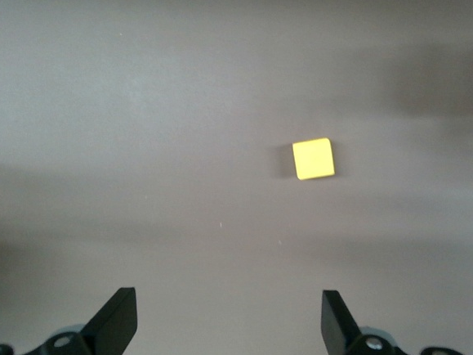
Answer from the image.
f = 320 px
**Say whether the arm needs to shift left or right to align with the yellow block at (313, 155).**
right

**Tell me how much farther the gripper must advance to line up with the yellow block at (313, 155). No need to be exact.**
11 inches

